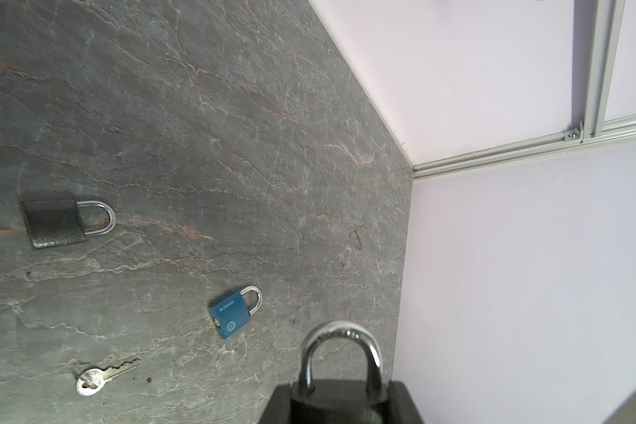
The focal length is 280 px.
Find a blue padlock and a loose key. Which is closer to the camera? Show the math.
Blue padlock: pixel (233, 314), depth: about 30.4 cm
Loose key: pixel (94, 380), depth: about 21.8 cm
Depths: 21.8 < 30.4
Answer: loose key
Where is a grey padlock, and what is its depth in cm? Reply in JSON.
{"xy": [55, 223], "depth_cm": 19.8}
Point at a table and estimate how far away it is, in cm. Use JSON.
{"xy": [189, 128], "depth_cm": 29.0}
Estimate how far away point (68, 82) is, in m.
0.216
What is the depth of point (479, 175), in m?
0.742
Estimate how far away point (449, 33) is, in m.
0.499
